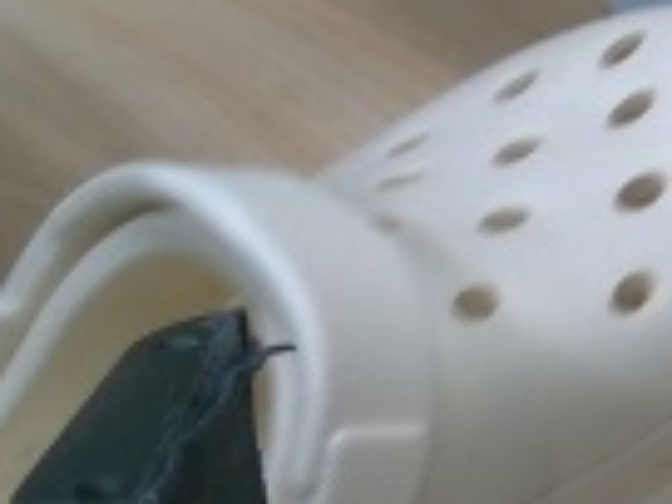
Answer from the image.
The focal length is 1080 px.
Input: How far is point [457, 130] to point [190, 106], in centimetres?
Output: It comes to 15.8 centimetres.
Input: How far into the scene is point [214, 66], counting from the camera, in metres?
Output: Estimated at 0.356 metres.
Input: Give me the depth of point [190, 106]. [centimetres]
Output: About 34.7 centimetres.
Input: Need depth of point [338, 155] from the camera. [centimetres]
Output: The depth is 31.0 centimetres.
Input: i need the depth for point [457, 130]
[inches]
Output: Roughly 8.1 inches.
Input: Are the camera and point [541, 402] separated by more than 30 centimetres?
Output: nope
